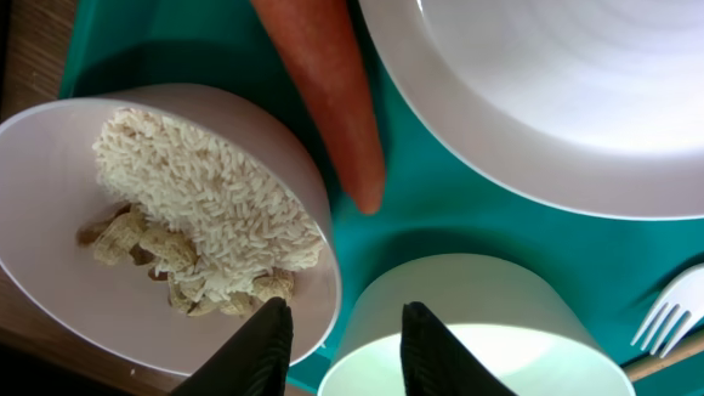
In relation to the plate at column 566, row 80, is the carrot at column 321, row 68 right or left in the image?
left

down or up in the image to bring the gripper closer to the carrot at column 321, row 68?
up

